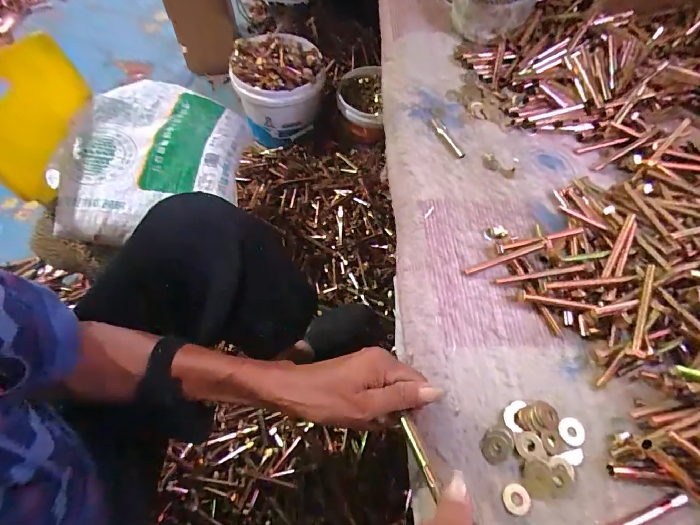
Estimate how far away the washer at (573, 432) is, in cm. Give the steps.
Endpoints: (572, 417), (572, 446)
Actual size ≈ 2.9 cm
Size in pixels = 446 − 417 = 29 px
Focal length ≈ 380 px
Distance from the camera = focal length × actual size / size in pixels = 380 × 2.9 / 29 = 38.0 cm
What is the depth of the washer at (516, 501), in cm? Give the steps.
Endpoints: (516, 483), (516, 516)
Actual size ≈ 3.0 cm
Size in pixels = 516 − 483 = 33 px
Distance from the camera = focal length × actual size / size in pixels = 380 × 3.0 / 33 = 34.5 cm
